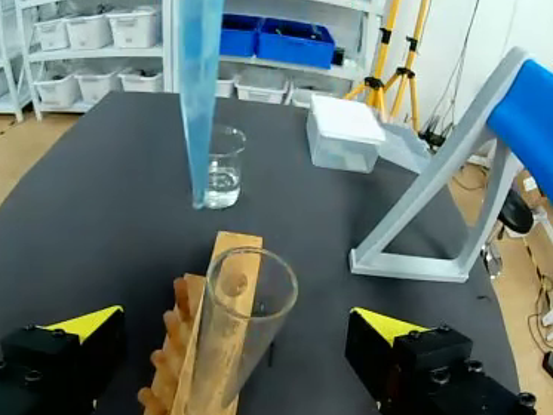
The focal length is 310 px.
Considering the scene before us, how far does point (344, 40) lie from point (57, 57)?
6.635 ft

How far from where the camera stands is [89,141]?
1.478 ft

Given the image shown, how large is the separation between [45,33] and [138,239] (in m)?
2.20

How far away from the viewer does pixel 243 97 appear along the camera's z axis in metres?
1.80

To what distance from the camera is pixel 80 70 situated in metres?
1.82

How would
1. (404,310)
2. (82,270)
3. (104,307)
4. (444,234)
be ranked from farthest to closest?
1. (444,234)
2. (404,310)
3. (82,270)
4. (104,307)

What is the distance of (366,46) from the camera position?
1.89 m

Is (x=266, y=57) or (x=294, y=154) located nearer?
(x=294, y=154)

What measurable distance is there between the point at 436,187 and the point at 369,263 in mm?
118

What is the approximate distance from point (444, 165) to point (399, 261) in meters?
0.14

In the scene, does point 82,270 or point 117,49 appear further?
point 117,49

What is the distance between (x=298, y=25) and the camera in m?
1.86

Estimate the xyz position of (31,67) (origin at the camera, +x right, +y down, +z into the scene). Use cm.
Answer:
(-182.3, -108.0, 165.7)

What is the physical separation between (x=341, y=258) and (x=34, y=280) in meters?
0.34

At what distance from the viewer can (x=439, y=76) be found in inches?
80.24

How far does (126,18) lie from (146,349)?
1839mm

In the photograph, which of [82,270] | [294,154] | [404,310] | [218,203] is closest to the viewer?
[82,270]

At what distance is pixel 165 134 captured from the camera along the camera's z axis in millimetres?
493

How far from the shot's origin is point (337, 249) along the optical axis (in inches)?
14.22

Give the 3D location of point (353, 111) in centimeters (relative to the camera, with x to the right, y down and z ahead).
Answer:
(13.2, -15.9, 49.9)

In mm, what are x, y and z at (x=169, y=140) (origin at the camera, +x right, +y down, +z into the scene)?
(-172, -111, 481)

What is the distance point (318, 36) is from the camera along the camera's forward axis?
69.51 inches

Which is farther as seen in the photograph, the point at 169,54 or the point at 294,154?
the point at 169,54
